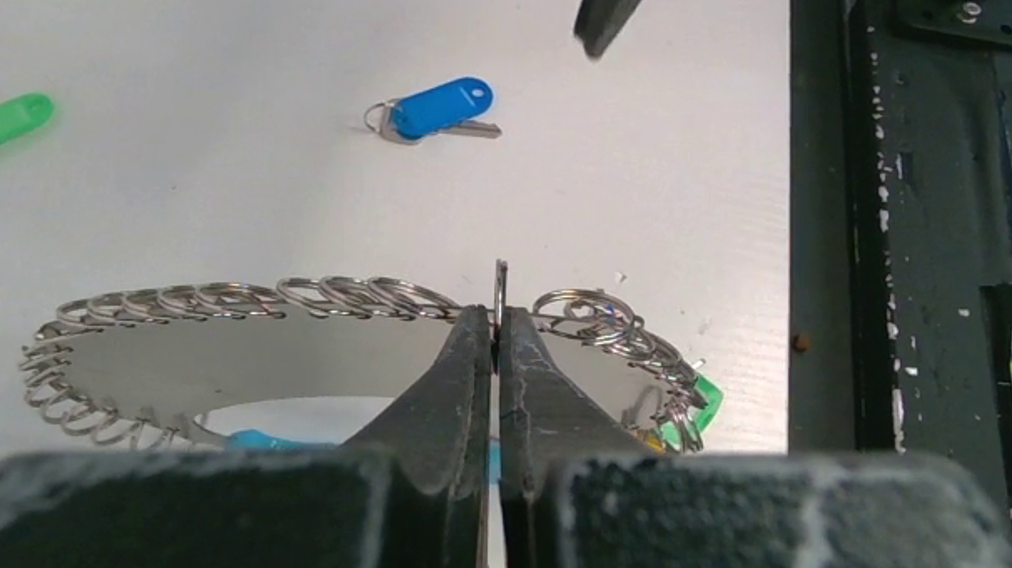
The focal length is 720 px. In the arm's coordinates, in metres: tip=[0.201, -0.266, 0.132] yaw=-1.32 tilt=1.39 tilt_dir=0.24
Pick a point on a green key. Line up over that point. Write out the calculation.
Green key: at (7, 121)
Where the gripper would land: (486, 457)
Error right in the picture ≈ -0.208 m
Error up in the picture ≈ 0.138 m
Picture right, in the arm's axes = (cos(yaw), sin(yaw)) = (cos(-1.32), sin(-1.32)) = (0.248, -0.969)
Picture up, in the arm's axes = (-sin(yaw), cos(yaw)) = (0.969, 0.248)
Move = error right * picture right + error up * picture up = -0.208 * (0.248, -0.969) + 0.138 * (0.969, 0.248) = (0.082, 0.236) m
Target = tip + move = (0.201, -0.266) + (0.082, 0.236) = (0.283, -0.030) m
Length of the move = sqrt(0.082^2 + 0.236^2) = 0.250 m
Lined up before the move (within 0.02 m)? 0.250 >= 0.02, so no
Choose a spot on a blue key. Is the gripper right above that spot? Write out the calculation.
Blue key: at (440, 109)
Where the gripper would land: (486, 457)
Error right in the picture ≈ -0.022 m
Error up in the picture ≈ 0.150 m
Picture right, in the arm's axes = (cos(yaw), sin(yaw)) = (cos(-1.32), sin(-1.32)) = (0.248, -0.969)
Picture up, in the arm's axes = (-sin(yaw), cos(yaw)) = (0.969, 0.248)
Move = error right * picture right + error up * picture up = -0.022 * (0.248, -0.969) + 0.150 * (0.969, 0.248) = (0.140, 0.059) m
Target = tip + move = (0.201, -0.266) + (0.140, 0.059) = (0.341, -0.207) m
Length of the move = sqrt(0.140^2 + 0.059^2) = 0.152 m
Lined up (within 0.02 m)? 0.152 >= 0.02, so no
